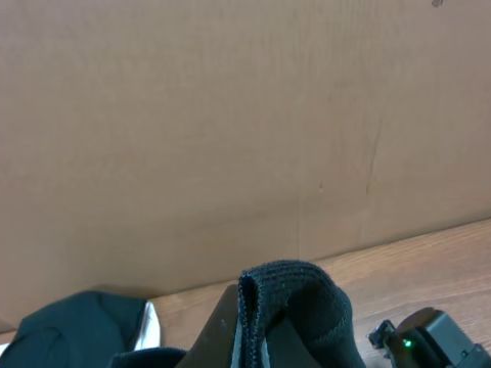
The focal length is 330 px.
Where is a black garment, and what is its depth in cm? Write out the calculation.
Location: (84, 328)
Opposite edges: (18, 329), (139, 329)
Span in pixels = 139 - 18 = 121 px
Actual span ≈ 19.6 cm
Distance = focal length × actual span / span in pixels = 330 × 19.6 / 121 = 53.5 cm
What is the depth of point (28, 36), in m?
0.365
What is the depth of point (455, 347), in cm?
37.7
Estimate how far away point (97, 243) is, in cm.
61.1
